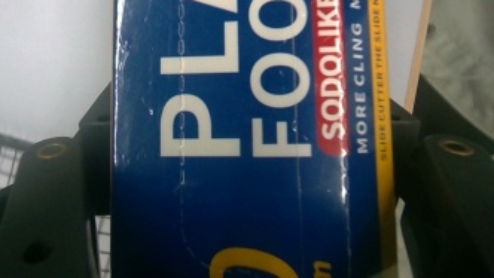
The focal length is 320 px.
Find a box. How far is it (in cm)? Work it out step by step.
Pixel: (249, 70)
Edge pixels: (112, 99), (389, 99)
Size in pixels = 389 − 112 = 277 px
Physical size ≈ 6.4 cm
Depth = focal length × physical size ÷ size in pixels = 320 × 6.4 ÷ 277 = 7.4 cm
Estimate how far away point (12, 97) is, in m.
0.260
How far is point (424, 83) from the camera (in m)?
0.280
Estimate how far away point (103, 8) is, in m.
0.269
